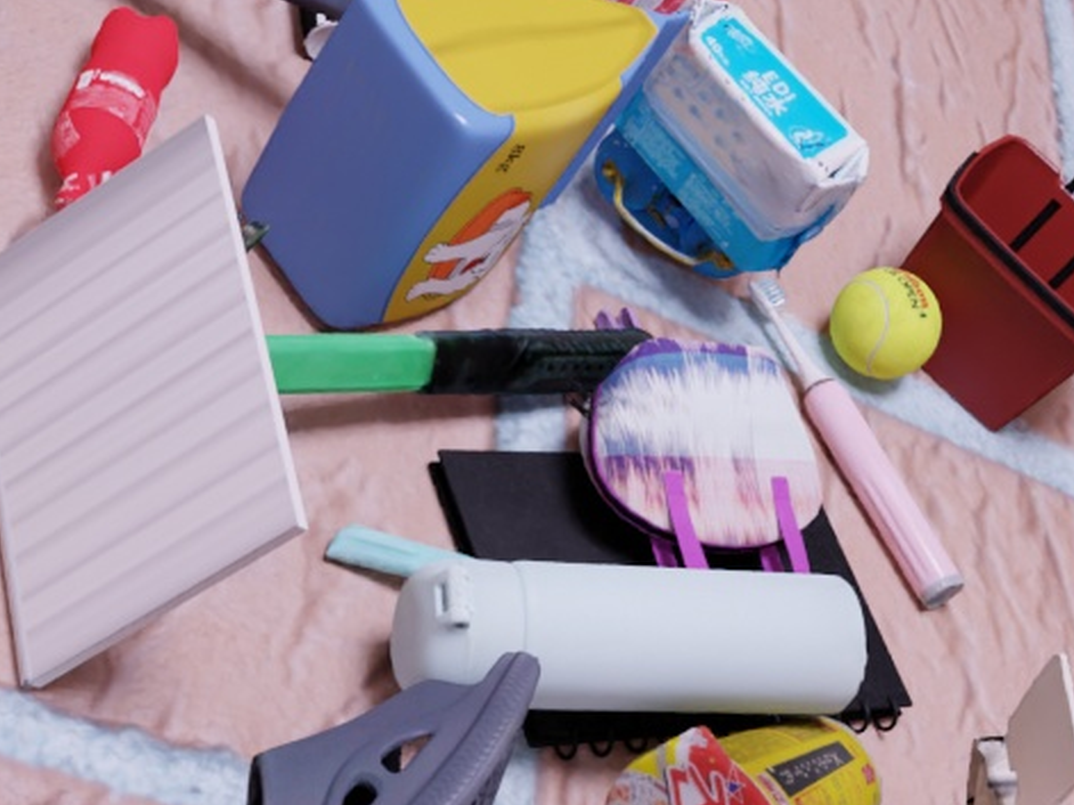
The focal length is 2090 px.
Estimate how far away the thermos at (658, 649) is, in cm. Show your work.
Opposite edges: (389, 633), (868, 651)
Physical size parallel to the image plane ≈ 21.5 cm
Apparent size = √((868 - 389)² + (651 - 633)²) = 479 px
Distance from the camera = focal length · physical size / apparent size = 2090 · 21.5 / 479 = 93.8 cm
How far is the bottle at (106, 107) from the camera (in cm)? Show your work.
Opposite edges: (141, 13), (61, 209)
Physical size parallel to the image plane ≈ 10.3 cm
Apparent size = √((141 - 61)² + (209 - 13)²) = 212 px
Distance from the camera = focal length · physical size / apparent size = 2090 · 10.3 / 212 = 101.5 cm
